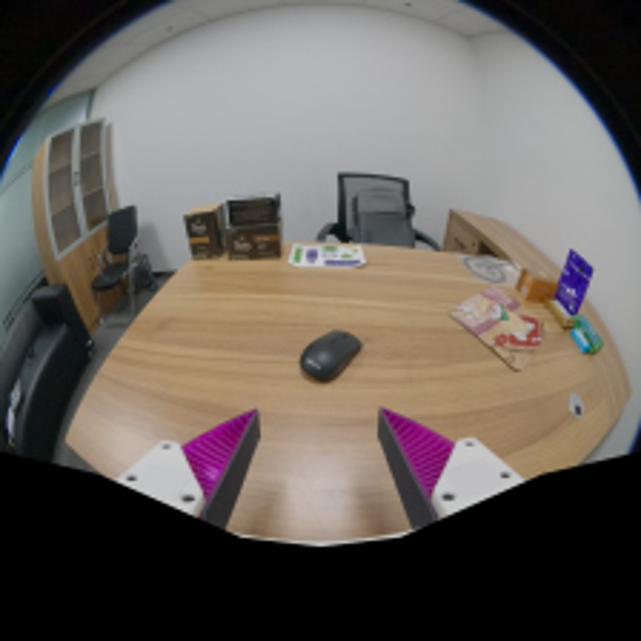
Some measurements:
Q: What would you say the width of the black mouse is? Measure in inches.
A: 2.1 in
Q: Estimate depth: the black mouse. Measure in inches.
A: 13.6 in
